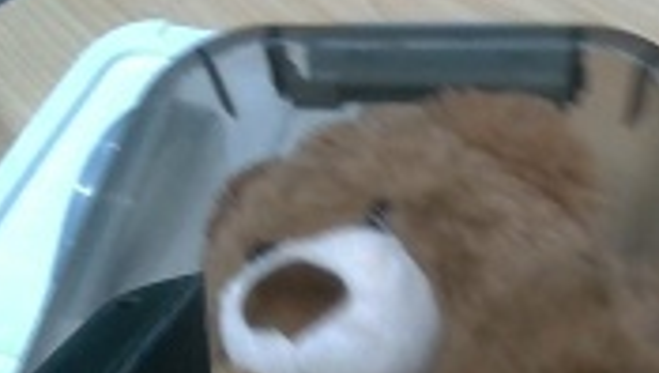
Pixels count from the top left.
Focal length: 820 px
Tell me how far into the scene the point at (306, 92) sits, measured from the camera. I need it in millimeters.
I'd estimate 278mm.
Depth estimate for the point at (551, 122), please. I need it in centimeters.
I'd say 24.3cm.
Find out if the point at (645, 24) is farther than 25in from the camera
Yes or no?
no
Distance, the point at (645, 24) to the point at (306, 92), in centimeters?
Roughly 22.4cm in a straight line.
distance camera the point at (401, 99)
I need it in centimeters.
That's 26.9cm.
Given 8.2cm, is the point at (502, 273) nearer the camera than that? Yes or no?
no
